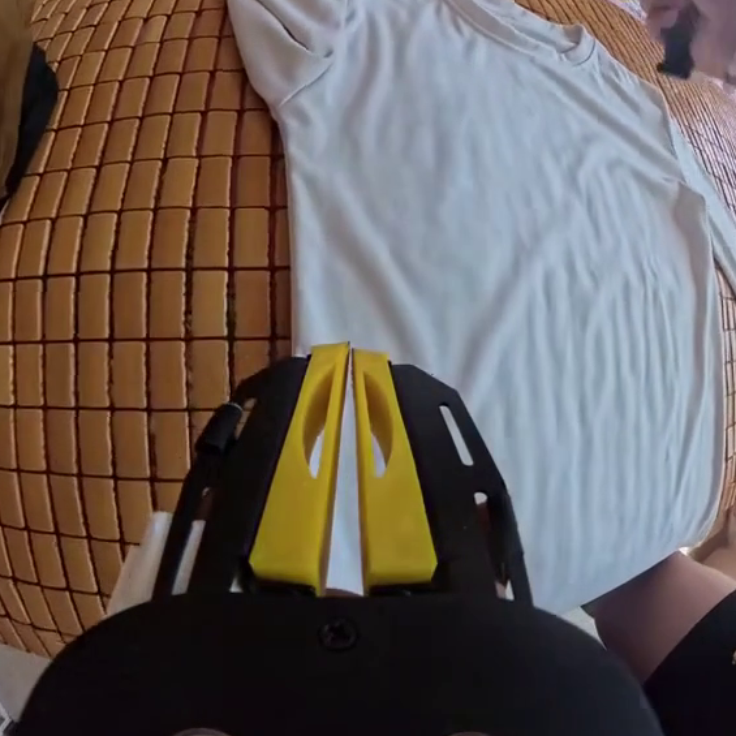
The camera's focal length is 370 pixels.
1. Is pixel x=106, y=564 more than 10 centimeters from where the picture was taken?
yes
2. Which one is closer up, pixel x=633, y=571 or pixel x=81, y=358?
pixel x=81, y=358
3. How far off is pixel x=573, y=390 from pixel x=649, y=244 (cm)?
19.7 centimeters
